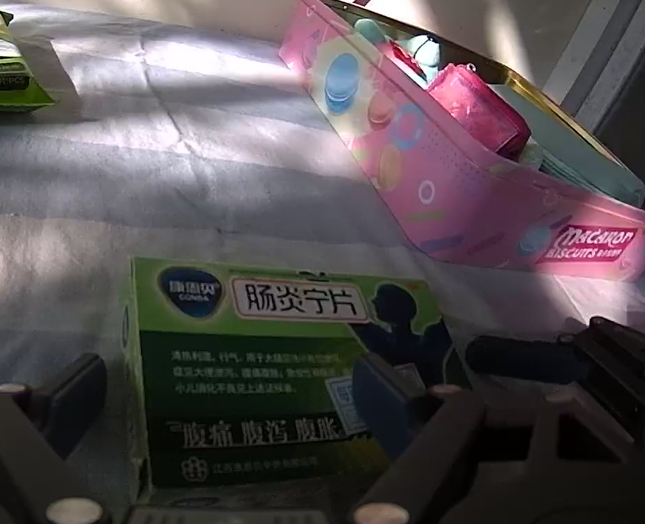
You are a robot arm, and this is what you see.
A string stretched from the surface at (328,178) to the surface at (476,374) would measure 146 millimeters.
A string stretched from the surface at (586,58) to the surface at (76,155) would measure 693 millimeters.
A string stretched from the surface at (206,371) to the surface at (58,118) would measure 183 millimeters.
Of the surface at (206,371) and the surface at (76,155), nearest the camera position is the surface at (206,371).
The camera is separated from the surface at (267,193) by 273 millimeters.
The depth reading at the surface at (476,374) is 238 millimeters.
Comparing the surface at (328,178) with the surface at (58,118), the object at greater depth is the surface at (328,178).
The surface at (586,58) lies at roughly 639 millimeters from the camera.
